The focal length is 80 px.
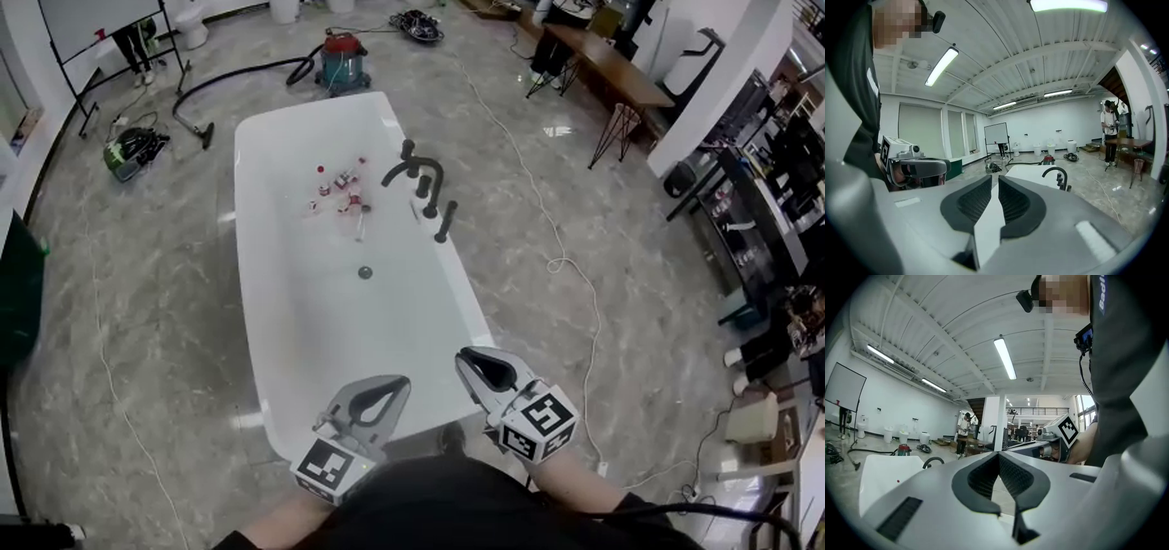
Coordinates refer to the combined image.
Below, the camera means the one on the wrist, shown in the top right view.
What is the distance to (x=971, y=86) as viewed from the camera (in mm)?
2172

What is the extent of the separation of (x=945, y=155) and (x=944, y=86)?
2.59 metres

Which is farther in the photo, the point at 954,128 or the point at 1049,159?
the point at 954,128

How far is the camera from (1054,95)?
3462mm

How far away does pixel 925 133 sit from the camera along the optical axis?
2.43m

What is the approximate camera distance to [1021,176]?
1.34 m

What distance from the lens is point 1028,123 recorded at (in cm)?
455.7

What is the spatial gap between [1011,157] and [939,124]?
3768 mm

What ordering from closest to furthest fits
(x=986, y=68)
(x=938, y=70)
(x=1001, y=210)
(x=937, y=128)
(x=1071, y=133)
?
(x=1001, y=210), (x=938, y=70), (x=986, y=68), (x=937, y=128), (x=1071, y=133)

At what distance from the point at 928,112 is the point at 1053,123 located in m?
5.89

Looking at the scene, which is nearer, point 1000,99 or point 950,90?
point 950,90

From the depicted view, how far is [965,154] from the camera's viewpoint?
385.4 cm

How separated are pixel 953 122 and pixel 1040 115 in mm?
4550

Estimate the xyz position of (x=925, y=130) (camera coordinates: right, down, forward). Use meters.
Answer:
(-2.588, -0.192, 2.452)

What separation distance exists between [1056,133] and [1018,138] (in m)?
2.20

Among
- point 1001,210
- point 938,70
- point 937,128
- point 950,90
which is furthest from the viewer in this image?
point 937,128

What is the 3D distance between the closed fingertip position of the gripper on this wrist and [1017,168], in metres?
1.51

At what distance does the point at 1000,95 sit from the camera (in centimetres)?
340.6

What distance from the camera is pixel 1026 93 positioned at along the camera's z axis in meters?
3.03

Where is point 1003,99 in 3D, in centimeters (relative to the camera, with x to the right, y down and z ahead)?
(35.9, -168.7, 357.0)

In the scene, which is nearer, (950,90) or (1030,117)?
(950,90)

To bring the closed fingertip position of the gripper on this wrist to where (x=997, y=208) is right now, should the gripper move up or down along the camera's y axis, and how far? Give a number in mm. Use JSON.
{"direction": "down", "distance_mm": 700}

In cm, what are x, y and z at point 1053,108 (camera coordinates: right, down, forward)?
(316.4, -149.5, 379.1)

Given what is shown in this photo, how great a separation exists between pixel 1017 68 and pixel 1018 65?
11.2cm

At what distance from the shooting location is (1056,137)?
3825mm

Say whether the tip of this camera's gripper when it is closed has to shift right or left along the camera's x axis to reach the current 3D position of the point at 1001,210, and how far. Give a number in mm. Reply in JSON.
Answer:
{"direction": "right", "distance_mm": 59}

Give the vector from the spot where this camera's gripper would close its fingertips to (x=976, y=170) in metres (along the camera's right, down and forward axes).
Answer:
(-0.738, 1.296, 2.880)
